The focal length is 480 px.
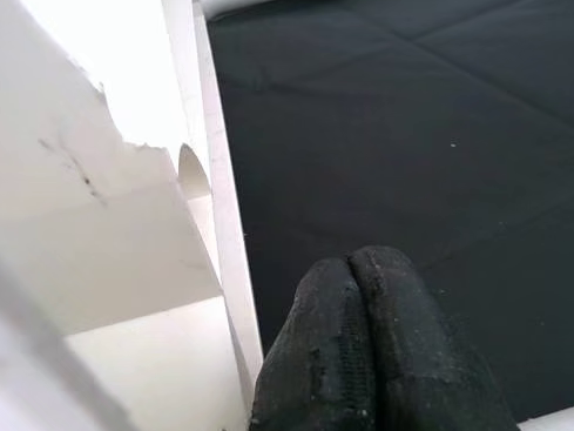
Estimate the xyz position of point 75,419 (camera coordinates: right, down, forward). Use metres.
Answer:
(-0.038, 0.037, 0.089)

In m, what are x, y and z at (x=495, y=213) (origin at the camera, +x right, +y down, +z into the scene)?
(0.123, -0.001, 0.273)

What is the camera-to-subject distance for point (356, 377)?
6.2 cm

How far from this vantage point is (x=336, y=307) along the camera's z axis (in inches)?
2.75

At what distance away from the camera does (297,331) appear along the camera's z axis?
6.8 centimetres

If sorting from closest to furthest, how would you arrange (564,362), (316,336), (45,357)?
(316,336), (45,357), (564,362)

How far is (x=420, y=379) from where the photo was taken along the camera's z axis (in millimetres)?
60

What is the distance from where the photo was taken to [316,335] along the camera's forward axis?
66 millimetres

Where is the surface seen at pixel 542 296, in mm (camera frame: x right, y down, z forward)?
(126, 40, 227)

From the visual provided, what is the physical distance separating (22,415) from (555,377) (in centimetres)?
19.8

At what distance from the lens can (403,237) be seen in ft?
0.908

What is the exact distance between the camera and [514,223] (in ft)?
0.866

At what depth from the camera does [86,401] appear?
0.091 metres

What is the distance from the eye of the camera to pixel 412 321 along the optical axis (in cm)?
6.8

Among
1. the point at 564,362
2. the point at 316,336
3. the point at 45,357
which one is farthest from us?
the point at 564,362

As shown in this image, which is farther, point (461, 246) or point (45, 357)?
point (461, 246)

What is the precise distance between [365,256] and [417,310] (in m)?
0.017

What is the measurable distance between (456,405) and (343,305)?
0.069ft

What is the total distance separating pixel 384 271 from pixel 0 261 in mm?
65

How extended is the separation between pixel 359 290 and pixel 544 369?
6.63 inches

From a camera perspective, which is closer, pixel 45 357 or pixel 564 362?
pixel 45 357
